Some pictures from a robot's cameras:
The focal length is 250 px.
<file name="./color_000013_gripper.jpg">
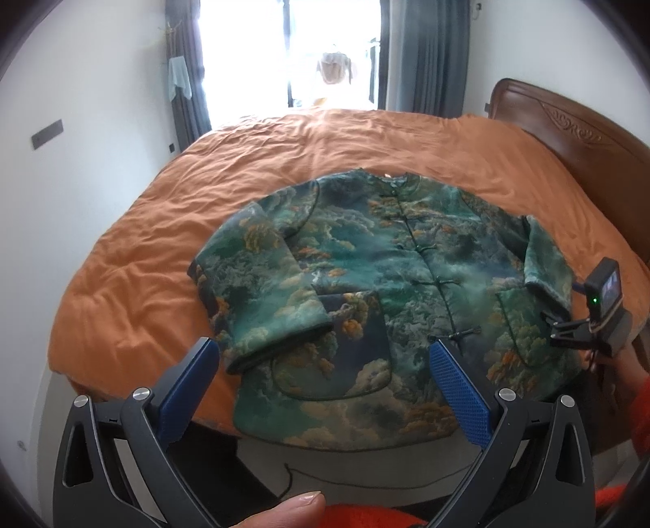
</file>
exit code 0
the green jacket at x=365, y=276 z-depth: 36.6 cm
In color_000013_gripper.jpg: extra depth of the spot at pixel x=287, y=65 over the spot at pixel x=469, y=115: 52.1 cm
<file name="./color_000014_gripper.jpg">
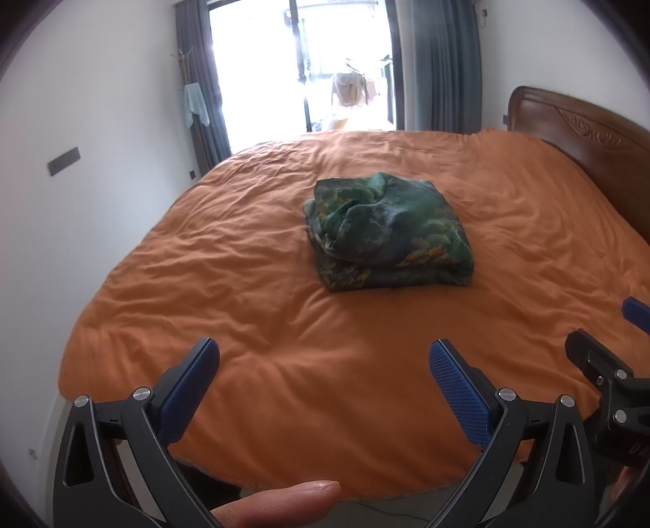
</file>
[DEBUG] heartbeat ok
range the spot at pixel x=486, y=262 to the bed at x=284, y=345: 41.7 cm
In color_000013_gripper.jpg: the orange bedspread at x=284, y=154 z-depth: 80.1 cm
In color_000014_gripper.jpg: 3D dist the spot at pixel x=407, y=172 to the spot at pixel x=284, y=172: 46.1 cm
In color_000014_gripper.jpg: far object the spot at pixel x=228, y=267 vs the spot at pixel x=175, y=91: the spot at pixel x=175, y=91
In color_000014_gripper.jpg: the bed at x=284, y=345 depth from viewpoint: 34.7 cm
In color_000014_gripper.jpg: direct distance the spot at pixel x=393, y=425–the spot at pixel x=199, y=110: 257.2 cm
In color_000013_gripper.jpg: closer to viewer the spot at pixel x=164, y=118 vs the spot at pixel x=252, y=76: the spot at pixel x=164, y=118
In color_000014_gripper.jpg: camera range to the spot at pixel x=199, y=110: 178.1 cm
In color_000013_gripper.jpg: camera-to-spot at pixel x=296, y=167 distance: 71.2 cm
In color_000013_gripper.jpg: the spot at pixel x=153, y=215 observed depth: 52.8 cm
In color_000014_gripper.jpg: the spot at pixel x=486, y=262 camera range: 43.2 cm
